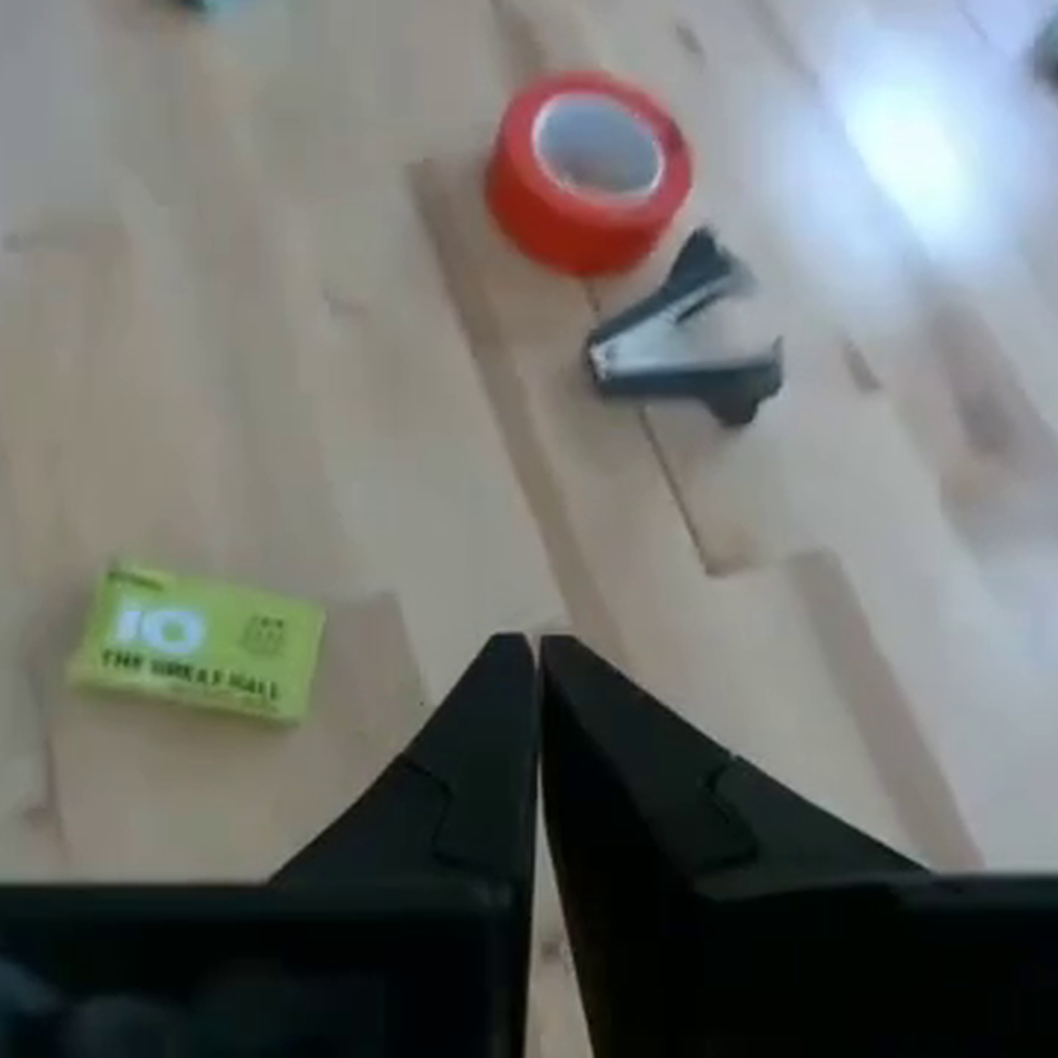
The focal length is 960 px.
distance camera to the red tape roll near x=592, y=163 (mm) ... 296
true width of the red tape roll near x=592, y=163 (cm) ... 5.7
